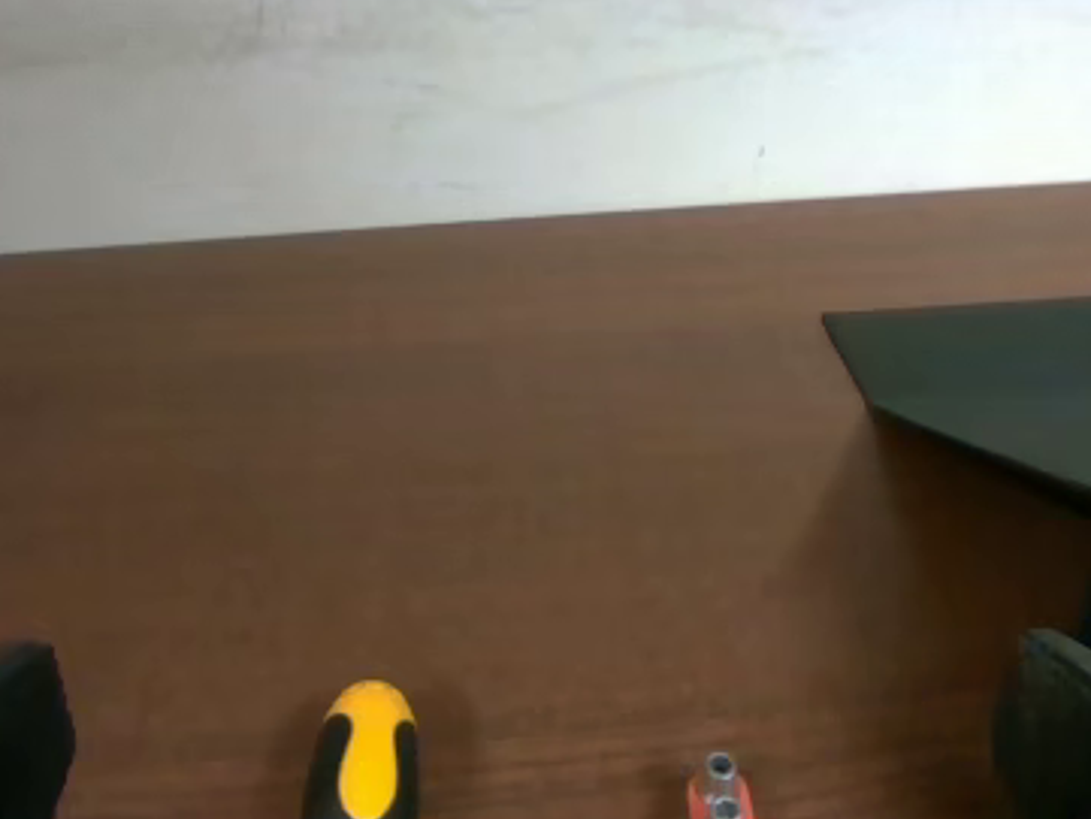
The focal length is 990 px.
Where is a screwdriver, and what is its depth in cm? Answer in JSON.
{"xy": [364, 778], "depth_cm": 24.6}
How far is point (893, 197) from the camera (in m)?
0.624
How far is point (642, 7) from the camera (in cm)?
56.1
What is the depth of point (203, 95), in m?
0.572
